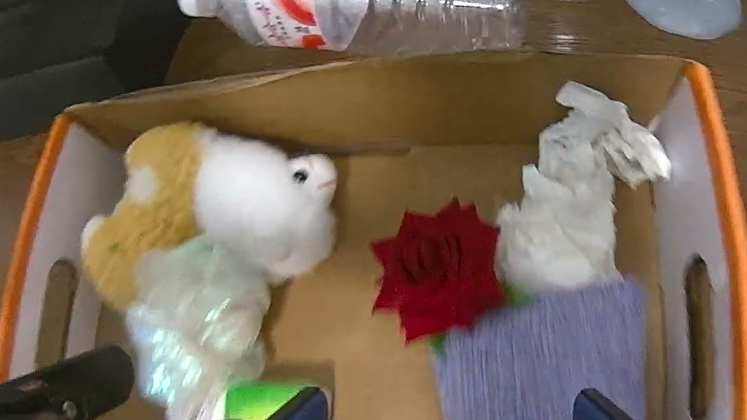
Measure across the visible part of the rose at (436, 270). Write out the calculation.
Physical size ≈ 5.2 cm
Edge pixels: (425, 214), (449, 332)
Size in pixels = √((449 − 425)² + (332 − 214)²) = 120 px
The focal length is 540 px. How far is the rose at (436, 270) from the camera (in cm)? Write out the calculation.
Depth = focal length × physical size / size in pixels = 540 × 5.2 / 120 = 23.4 cm
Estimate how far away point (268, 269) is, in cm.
23.7
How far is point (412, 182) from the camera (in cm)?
27.4
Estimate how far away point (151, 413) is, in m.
0.253
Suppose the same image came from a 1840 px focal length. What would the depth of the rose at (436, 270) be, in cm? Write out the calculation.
Depth = focal length × physical size / size in pixels = 1840 × 5.2 / 120 = 79.7 cm
